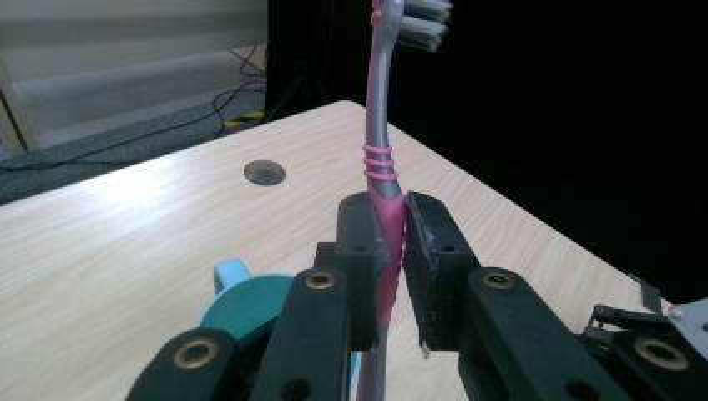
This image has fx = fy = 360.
Need depth of the cup from the camera. Measure in cm. 21.8 cm
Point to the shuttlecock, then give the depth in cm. I don't see the shuttlecock anywhere in the frame.
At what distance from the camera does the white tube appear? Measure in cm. I can't answer that: there isn't a white tube in the photo.
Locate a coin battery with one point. I don't see any coin battery in this image.
